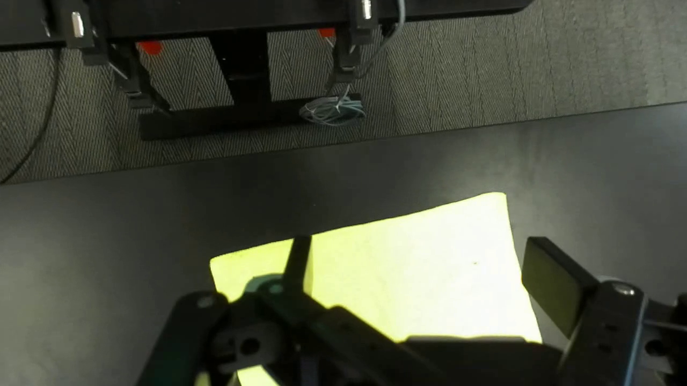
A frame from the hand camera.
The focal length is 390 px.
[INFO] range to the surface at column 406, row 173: 47 centimetres
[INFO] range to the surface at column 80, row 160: 102 centimetres
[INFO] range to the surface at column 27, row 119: 100 centimetres
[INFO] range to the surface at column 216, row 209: 42 centimetres
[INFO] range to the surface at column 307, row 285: 14 centimetres
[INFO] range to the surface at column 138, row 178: 40 centimetres
